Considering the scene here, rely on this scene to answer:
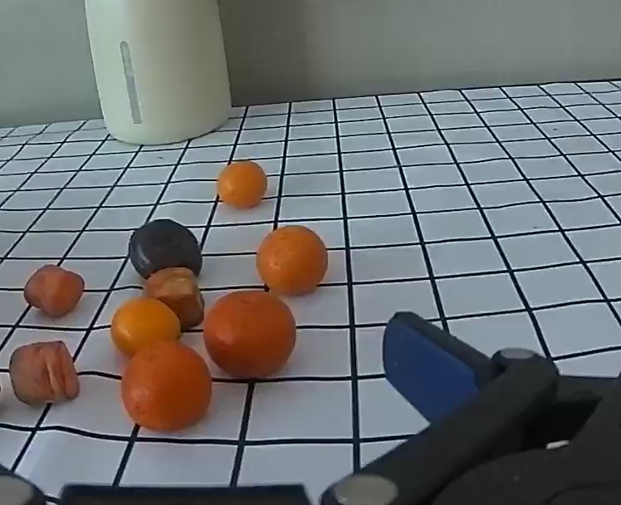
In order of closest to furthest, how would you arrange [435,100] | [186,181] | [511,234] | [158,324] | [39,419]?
[39,419]
[158,324]
[511,234]
[186,181]
[435,100]

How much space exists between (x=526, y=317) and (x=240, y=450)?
0.16 metres

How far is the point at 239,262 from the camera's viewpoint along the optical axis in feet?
1.27

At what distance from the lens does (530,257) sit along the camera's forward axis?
1.186ft

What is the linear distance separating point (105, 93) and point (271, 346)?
0.40m

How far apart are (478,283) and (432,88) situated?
1.327ft

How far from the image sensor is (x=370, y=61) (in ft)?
2.22

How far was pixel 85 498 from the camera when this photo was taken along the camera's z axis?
0.187 ft

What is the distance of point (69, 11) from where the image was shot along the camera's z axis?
0.65 metres

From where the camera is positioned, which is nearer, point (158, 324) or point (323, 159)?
point (158, 324)

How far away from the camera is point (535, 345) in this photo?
0.29 meters

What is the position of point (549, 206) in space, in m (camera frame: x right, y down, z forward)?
(0.169, -0.027, 0.414)

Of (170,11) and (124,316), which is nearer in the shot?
(124,316)

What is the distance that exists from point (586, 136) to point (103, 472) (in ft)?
1.56

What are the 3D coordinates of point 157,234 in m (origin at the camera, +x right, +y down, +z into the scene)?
(-0.090, -0.010, 0.360)

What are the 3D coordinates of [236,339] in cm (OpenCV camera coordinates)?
(-3.2, 3.8, 27.1)

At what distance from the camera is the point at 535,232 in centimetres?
38.6

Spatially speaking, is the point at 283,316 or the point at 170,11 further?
the point at 170,11

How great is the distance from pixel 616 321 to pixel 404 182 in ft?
0.70

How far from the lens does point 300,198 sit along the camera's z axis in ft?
1.51

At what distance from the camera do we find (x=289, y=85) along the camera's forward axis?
2.263ft

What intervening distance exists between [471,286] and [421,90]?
0.41m

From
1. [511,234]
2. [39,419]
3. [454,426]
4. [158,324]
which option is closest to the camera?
[454,426]
